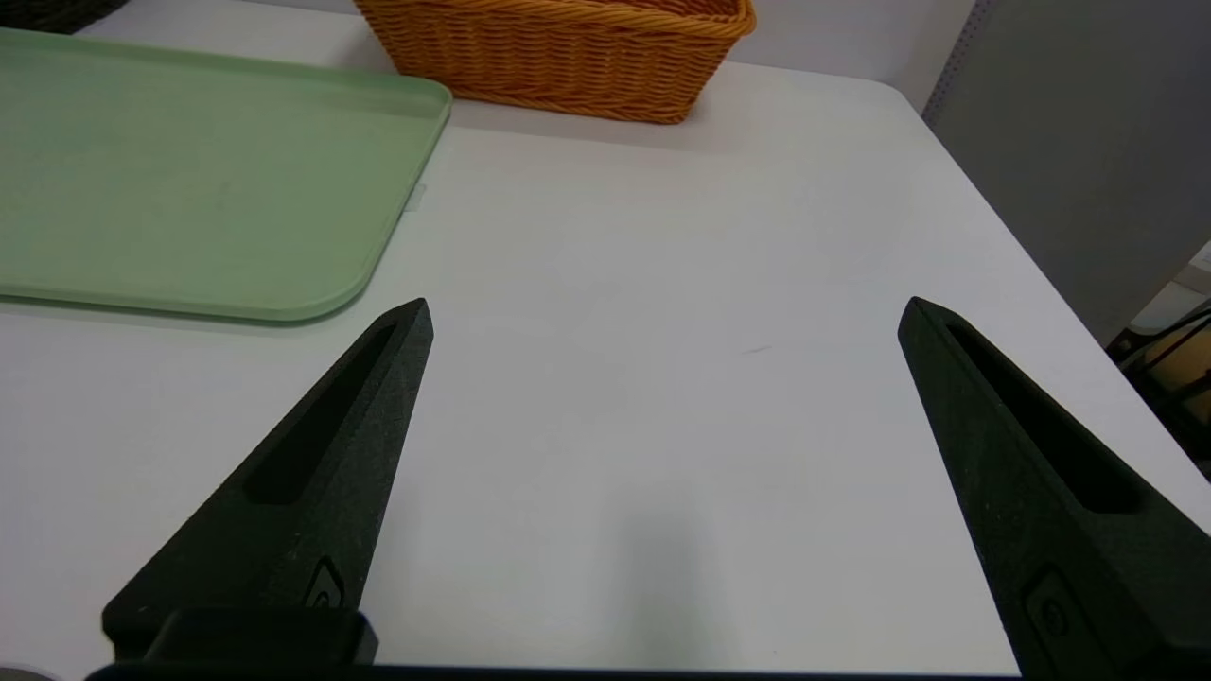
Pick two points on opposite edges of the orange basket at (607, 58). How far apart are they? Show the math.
Actual span ≈ 24.1 cm
Opposite edges: (393, 61), (721, 61)
Span in the image = 721 − 393 = 328 px
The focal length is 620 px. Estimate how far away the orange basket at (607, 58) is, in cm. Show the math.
Depth = focal length × actual span / span in the image = 620 × 24.1 / 328 = 45.6 cm
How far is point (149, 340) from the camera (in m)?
0.264
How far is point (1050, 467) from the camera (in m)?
0.077
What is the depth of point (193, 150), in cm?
37.0
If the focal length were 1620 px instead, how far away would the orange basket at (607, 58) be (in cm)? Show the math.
Depth = focal length × actual span / span in the image = 1620 × 24.1 / 328 = 119.0 cm
